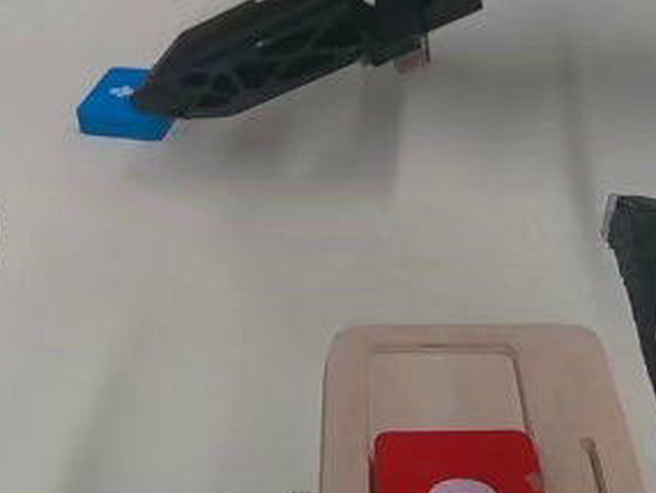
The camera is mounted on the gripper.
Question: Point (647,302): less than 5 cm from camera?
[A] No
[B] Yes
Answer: [A] No

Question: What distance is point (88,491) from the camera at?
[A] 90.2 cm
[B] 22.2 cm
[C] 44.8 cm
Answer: [B] 22.2 cm

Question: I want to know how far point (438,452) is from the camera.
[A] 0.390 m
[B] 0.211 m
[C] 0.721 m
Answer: [B] 0.211 m

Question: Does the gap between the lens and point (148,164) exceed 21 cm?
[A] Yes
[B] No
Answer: [A] Yes

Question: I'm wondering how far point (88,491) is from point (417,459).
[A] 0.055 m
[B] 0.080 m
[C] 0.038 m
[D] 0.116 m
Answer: [B] 0.080 m

